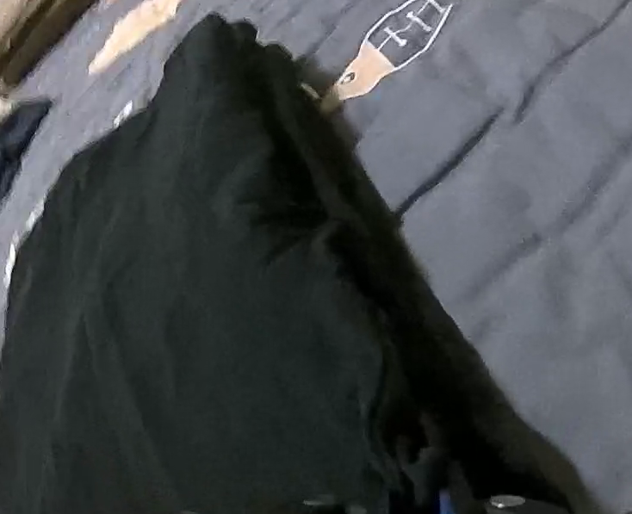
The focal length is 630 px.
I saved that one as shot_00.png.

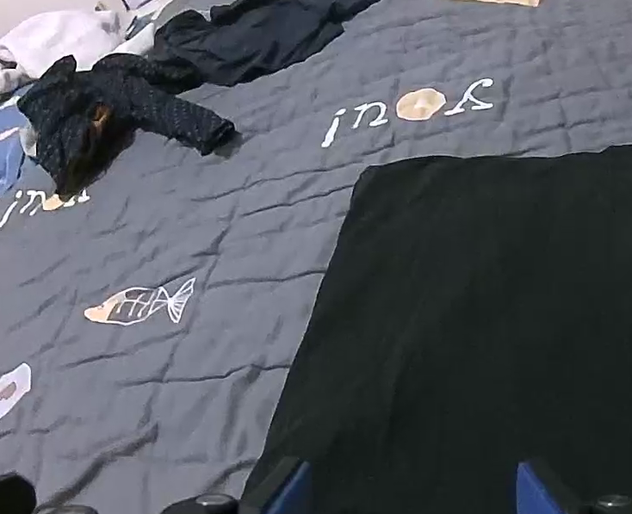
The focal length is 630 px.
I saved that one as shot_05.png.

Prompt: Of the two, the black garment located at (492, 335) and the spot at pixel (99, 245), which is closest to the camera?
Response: black garment located at (492, 335)

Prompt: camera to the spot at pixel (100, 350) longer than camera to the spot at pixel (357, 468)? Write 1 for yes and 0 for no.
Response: 1

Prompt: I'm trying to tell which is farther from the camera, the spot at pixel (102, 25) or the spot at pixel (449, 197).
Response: spot at pixel (102, 25)

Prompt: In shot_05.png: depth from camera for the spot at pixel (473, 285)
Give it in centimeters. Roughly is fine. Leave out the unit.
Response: 45

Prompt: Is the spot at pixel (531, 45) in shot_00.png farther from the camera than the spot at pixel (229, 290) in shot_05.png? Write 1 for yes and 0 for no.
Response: 0

